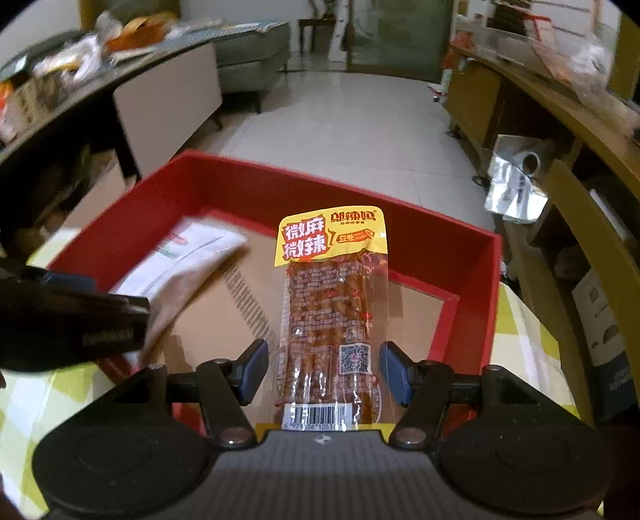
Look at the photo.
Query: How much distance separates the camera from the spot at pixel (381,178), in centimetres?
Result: 79.1 centimetres
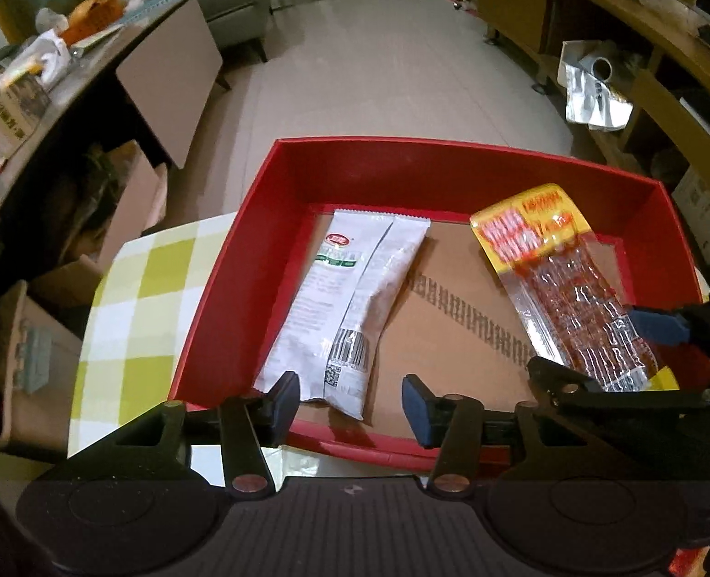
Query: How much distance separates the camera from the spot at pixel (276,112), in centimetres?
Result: 81.5 centimetres
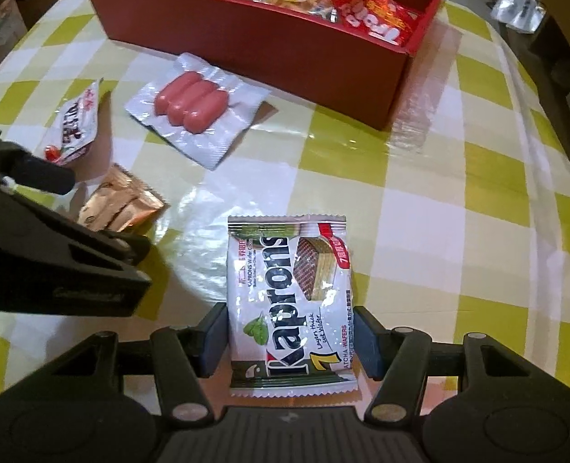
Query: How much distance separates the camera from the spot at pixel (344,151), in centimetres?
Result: 20.6 centimetres
